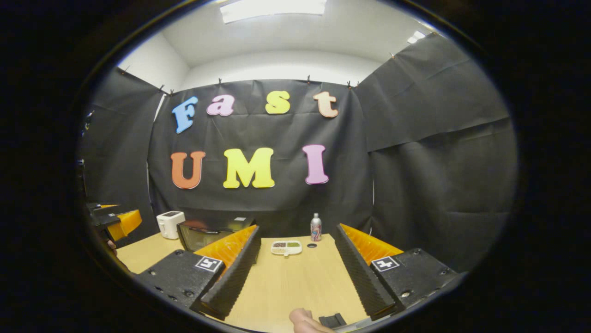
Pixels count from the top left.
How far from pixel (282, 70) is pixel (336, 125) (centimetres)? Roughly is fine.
The distance is about 81 centimetres.
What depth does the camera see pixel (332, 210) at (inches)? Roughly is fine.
Estimated at 38 inches.
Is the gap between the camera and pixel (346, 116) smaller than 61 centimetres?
No
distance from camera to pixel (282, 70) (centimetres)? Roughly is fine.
Roughly 111 centimetres from the viewpoint.
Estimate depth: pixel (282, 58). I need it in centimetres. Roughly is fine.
Its depth is about 117 centimetres.
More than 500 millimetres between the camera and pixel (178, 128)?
Yes
